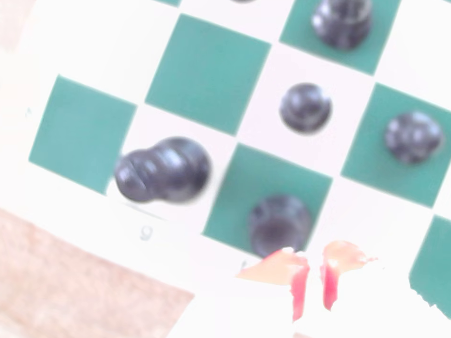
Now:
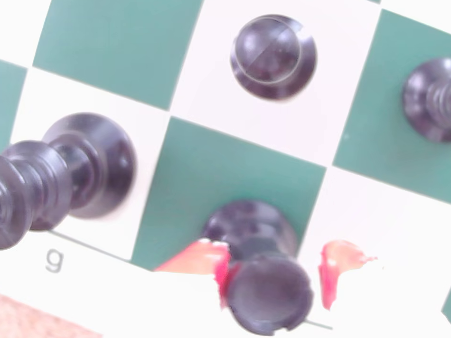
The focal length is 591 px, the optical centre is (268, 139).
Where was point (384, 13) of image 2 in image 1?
[377, 84]
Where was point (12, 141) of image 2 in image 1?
[124, 151]
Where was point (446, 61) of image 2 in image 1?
[415, 114]
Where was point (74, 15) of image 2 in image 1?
[175, 71]
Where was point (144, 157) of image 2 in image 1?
[217, 165]
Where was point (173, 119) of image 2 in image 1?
[239, 144]
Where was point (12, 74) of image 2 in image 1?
[125, 108]
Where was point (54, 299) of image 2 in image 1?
[143, 262]
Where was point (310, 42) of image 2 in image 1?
[329, 100]
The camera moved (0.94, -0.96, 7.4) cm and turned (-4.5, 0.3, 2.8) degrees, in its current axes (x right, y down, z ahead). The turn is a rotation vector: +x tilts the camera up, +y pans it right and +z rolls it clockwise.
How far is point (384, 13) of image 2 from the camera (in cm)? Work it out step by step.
Match in image 1: (377, 84)
Lens distortion: too large to triangulate
Depth by eye ≈ 12.3 cm
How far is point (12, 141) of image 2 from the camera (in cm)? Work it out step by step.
Match in image 1: (124, 151)
Lens distortion: too large to triangulate
Depth by eye ≈ 13.0 cm
